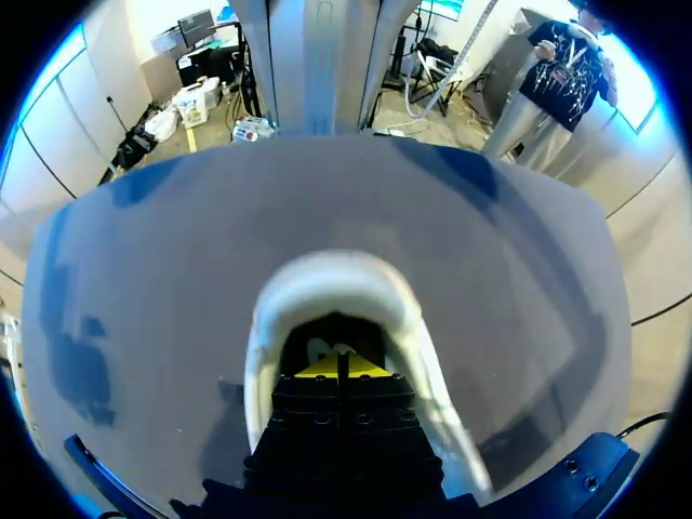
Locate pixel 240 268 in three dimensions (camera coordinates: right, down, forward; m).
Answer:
(-0.087, 0.003, 0.178)

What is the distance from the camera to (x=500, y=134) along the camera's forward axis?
934mm

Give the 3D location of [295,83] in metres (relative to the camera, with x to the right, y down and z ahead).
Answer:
(-0.111, -0.417, 0.396)

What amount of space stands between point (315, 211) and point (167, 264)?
155mm

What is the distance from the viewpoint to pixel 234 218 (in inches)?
7.63

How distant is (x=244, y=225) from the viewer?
192 millimetres

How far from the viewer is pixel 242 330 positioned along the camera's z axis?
161mm

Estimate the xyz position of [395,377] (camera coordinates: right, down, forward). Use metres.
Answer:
(0.022, 0.048, 0.087)

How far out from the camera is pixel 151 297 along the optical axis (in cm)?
15.9

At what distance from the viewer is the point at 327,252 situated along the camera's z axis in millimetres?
190

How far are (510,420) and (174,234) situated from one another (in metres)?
0.391

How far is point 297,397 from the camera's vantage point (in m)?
0.072

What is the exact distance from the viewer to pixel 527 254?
0.695 feet

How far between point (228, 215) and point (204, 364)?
5.36 inches

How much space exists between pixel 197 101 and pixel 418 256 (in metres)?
2.004

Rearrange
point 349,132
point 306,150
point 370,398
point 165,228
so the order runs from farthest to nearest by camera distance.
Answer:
1. point 349,132
2. point 306,150
3. point 165,228
4. point 370,398

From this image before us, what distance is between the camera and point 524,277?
0.200m

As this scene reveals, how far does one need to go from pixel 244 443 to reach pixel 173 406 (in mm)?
73

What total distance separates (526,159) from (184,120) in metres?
2.483

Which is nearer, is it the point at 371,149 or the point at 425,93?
the point at 371,149

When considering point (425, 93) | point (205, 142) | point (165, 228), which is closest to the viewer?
point (165, 228)

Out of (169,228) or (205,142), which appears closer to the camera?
(169,228)

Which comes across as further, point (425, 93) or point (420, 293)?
point (425, 93)
